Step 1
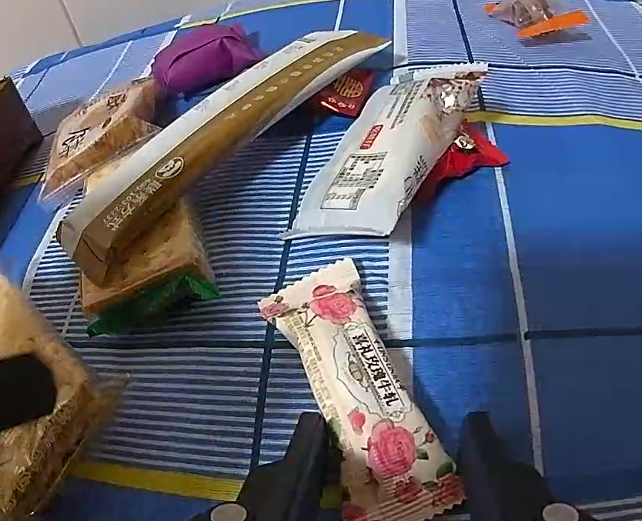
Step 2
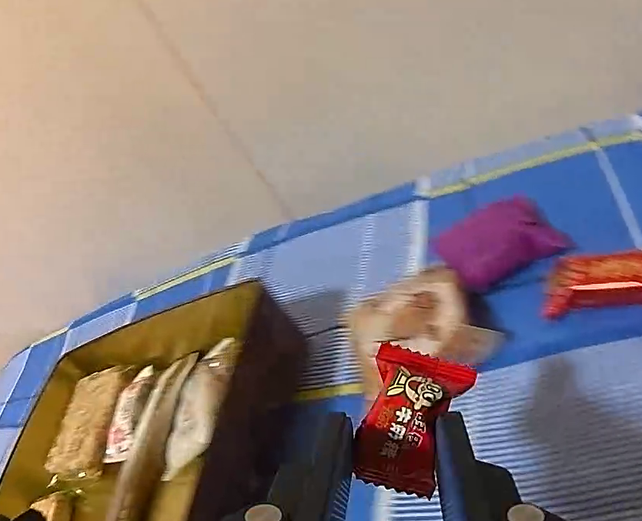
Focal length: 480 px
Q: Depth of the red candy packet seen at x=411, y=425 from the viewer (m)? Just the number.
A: 0.115
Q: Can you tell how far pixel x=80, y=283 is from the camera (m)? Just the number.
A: 0.607
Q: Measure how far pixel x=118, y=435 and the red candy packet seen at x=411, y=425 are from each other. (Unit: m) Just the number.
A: 0.289
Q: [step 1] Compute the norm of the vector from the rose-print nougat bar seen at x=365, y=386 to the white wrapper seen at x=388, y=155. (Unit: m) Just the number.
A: 0.079
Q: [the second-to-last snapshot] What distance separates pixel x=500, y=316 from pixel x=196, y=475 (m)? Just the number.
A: 0.106
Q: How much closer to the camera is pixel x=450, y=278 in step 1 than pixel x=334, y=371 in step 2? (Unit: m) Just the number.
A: 0.112
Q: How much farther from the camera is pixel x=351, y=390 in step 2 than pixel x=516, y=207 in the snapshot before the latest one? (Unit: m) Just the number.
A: 0.080
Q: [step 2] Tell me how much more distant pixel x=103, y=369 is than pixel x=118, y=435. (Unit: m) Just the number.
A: 0.072
